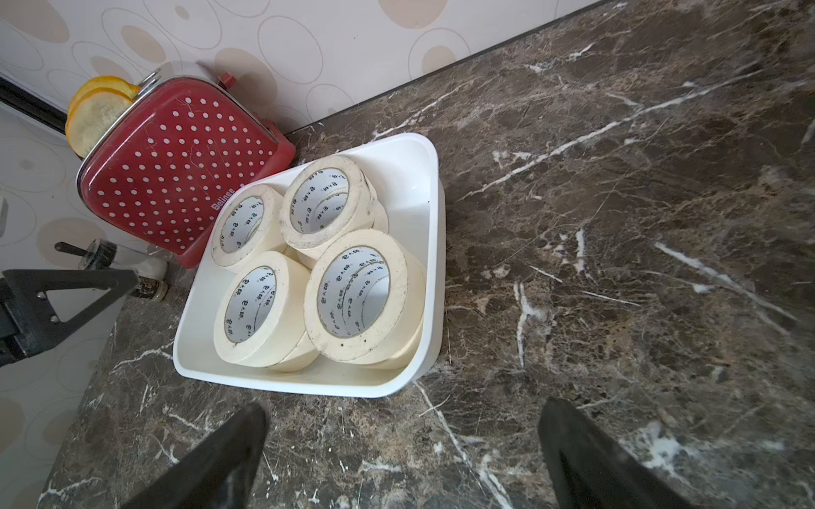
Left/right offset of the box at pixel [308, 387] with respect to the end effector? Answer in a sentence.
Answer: The lateral offset of the box at pixel [308, 387] from the gripper fingertips is 8.5 cm to the left.
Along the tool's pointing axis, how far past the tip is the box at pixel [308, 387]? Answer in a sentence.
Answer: Looking down the gripper's axis, the fingertips are behind the box at pixel [308, 387] by 10.8 cm.
